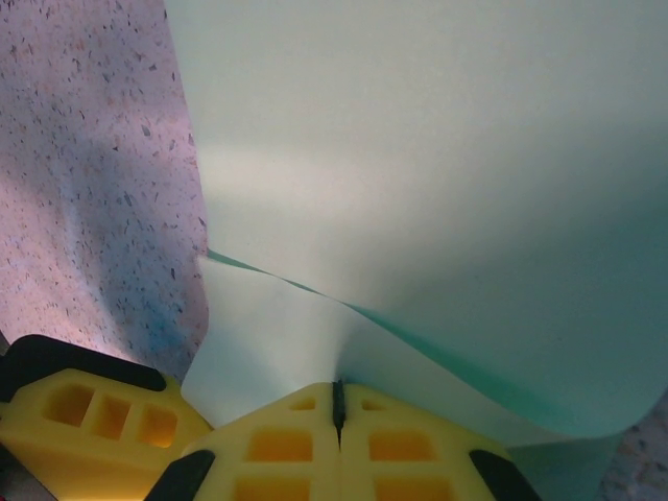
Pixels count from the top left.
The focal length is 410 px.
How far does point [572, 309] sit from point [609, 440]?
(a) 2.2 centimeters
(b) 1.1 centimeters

(a) 2.2 centimeters

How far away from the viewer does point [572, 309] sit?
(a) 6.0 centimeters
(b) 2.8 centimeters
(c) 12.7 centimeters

(a) 6.0 centimeters

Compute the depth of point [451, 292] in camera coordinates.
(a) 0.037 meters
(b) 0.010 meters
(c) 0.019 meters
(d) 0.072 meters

(d) 0.072 meters

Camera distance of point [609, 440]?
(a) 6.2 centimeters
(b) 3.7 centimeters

(a) 6.2 centimeters

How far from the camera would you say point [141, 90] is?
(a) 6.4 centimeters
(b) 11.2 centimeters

(b) 11.2 centimeters

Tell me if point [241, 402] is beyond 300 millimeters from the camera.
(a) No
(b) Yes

(a) No

